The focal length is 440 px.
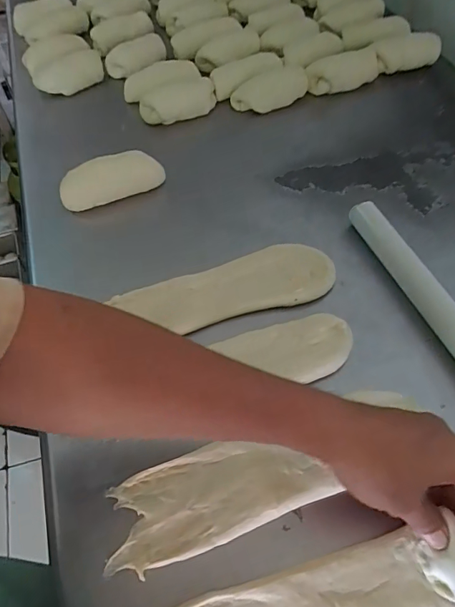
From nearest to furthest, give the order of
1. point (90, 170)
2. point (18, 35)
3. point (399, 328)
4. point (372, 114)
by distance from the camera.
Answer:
point (399, 328) → point (90, 170) → point (372, 114) → point (18, 35)

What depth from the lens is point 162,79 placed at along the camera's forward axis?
2.167 feet

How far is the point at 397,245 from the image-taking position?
470 millimetres

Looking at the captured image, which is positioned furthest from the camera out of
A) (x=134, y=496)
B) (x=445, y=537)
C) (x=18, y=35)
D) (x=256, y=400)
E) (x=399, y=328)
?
(x=18, y=35)

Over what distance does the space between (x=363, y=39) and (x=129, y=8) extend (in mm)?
431

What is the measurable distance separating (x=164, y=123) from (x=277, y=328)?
39.6cm

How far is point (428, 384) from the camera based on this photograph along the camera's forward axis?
415mm

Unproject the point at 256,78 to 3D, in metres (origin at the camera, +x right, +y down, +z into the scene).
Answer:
(0.044, -0.345, 0.674)

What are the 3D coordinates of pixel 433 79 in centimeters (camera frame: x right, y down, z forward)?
(31.8, -34.6, 67.8)

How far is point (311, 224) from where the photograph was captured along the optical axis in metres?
0.55

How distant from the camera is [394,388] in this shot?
0.41 m

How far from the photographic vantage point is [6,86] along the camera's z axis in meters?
1.66

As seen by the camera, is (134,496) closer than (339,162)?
Yes

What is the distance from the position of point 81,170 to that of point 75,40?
0.36 m

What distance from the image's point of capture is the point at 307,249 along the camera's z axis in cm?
49.6

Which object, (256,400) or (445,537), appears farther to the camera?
(445,537)

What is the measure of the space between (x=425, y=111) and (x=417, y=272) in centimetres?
32.3

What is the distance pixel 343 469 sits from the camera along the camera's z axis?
0.29m

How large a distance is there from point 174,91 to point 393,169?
33.4 cm

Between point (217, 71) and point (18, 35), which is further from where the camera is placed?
point (18, 35)

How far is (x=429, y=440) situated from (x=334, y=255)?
26.5cm

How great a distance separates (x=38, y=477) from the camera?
1325mm

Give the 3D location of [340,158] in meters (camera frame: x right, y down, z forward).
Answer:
(0.155, -0.199, 0.605)
